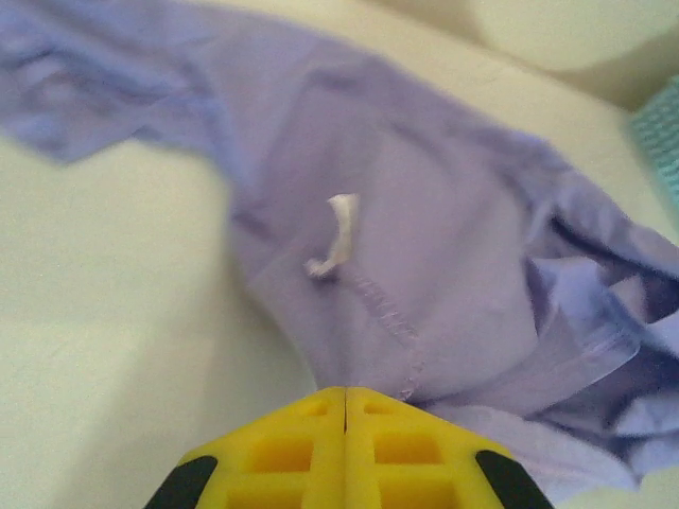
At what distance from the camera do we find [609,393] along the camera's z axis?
0.917 ft

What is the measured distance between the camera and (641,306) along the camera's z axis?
0.906 feet

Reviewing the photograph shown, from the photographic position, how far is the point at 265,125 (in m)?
0.327

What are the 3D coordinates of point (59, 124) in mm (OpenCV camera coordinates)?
(-191, -88, 282)

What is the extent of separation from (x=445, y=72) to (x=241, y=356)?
40.4 cm

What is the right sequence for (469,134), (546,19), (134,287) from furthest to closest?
(546,19) > (469,134) > (134,287)

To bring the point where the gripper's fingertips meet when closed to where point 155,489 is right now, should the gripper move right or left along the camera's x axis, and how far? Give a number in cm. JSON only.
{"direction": "left", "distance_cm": 10.1}

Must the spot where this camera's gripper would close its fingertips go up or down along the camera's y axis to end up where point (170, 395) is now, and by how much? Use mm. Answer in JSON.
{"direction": "down", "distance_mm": 47}

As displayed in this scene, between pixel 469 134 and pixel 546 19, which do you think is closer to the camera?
pixel 469 134

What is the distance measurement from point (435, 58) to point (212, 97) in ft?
0.981

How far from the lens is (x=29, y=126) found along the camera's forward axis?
273 mm

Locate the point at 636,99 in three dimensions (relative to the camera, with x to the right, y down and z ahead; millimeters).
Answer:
(467, -244, 652)

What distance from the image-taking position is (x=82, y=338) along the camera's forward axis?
236 millimetres

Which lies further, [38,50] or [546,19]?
[546,19]

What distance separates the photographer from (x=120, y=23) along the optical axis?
0.297m

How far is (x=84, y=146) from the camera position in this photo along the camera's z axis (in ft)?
0.927

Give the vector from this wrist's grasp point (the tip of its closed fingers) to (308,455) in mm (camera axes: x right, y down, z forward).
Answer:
(-7, 1, -21)

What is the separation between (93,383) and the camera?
0.230 metres

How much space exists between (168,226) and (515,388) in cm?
24.8

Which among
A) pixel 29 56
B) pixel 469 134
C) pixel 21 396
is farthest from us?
pixel 469 134

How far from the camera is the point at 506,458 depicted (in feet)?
0.205

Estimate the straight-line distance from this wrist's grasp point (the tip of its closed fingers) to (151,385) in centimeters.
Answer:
18.8

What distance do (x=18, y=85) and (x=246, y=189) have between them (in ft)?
0.549

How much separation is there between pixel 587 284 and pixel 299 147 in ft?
0.764

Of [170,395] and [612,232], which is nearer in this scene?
[170,395]

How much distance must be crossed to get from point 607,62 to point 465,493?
2.340 feet

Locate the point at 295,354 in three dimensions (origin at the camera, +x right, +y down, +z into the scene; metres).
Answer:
(-0.030, 0.068, 0.280)
